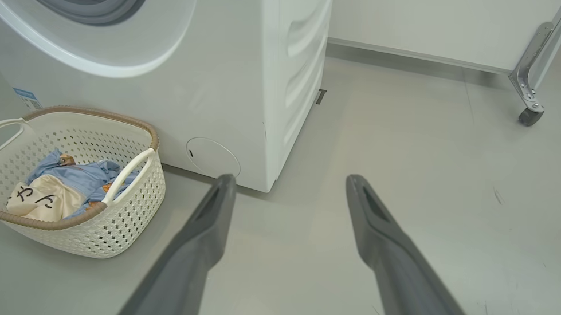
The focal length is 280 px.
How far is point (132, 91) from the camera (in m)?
0.471
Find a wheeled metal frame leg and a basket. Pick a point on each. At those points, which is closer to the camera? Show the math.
Wheeled metal frame leg: pixel (533, 112), depth ≈ 76.1 cm
Basket: pixel (94, 135), depth ≈ 56.2 cm
Comparison: 56.2 < 76.1
Closer to the camera: basket
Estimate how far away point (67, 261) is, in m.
0.479
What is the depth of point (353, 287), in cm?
46.1
